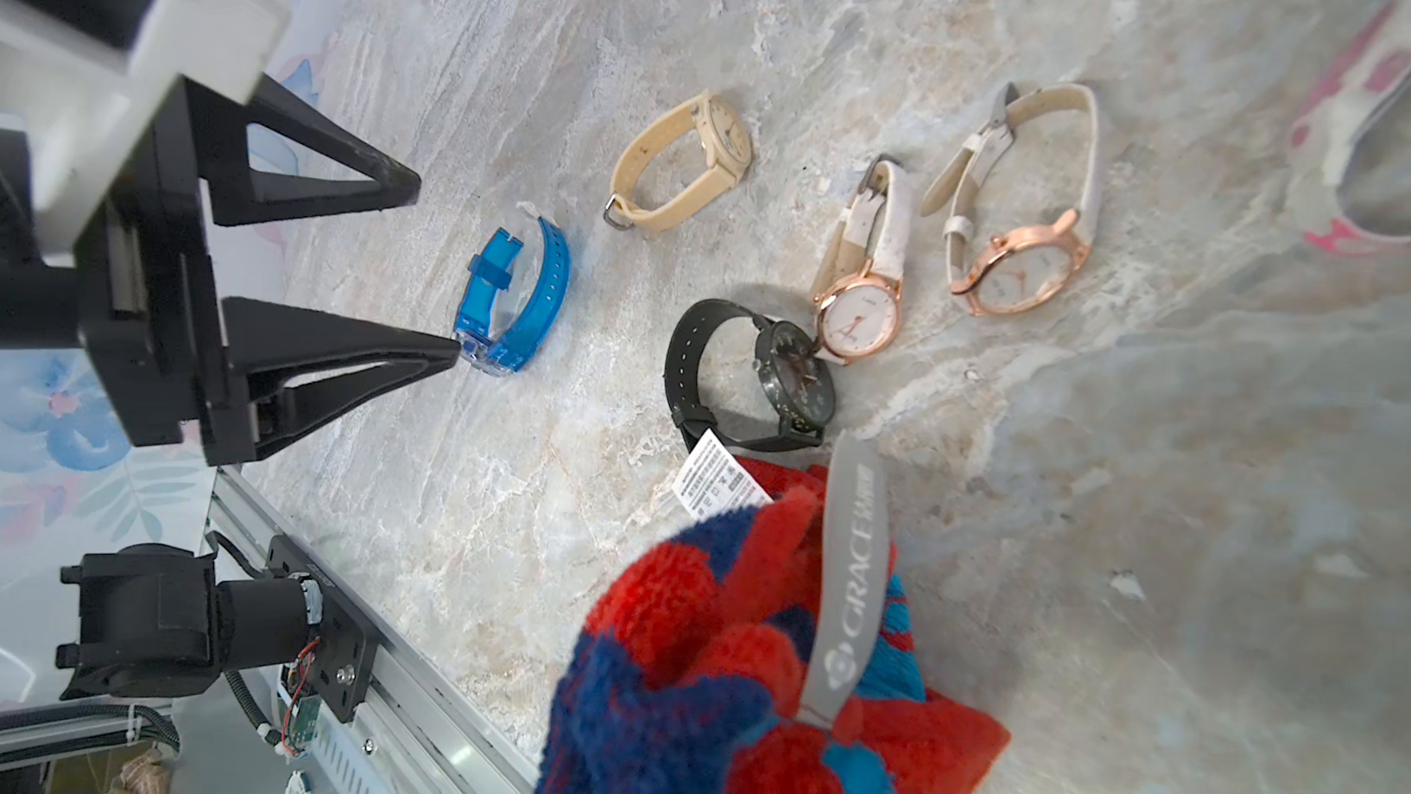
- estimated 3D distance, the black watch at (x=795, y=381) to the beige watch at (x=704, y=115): 11.6 cm
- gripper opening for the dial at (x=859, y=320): 2.7 cm
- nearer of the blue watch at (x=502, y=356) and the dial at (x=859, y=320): the dial
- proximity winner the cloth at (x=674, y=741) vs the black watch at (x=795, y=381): the cloth
